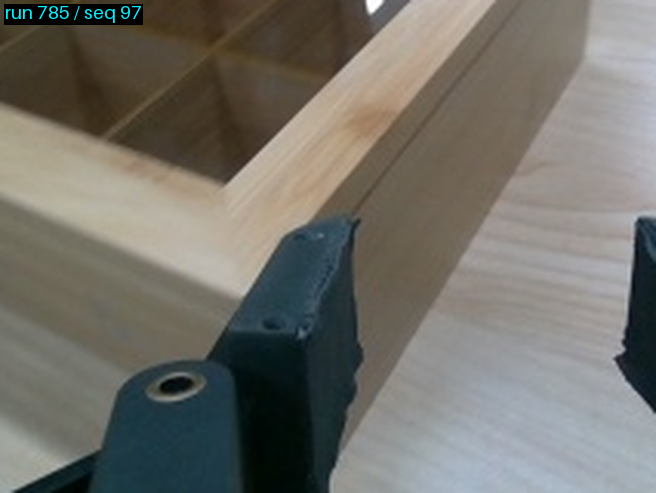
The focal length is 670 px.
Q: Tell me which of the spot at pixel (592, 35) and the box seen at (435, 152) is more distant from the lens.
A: spot at pixel (592, 35)
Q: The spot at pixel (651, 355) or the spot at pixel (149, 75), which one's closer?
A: spot at pixel (651, 355)
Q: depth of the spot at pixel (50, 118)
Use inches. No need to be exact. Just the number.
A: 10
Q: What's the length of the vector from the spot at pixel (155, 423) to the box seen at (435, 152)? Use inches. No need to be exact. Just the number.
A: 6
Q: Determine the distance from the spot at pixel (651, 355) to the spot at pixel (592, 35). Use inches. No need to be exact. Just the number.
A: 11
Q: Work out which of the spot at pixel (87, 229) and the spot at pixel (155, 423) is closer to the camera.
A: spot at pixel (155, 423)
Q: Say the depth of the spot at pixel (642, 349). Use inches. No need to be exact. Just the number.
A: 3
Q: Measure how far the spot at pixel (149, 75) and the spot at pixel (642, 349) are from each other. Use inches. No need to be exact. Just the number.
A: 8
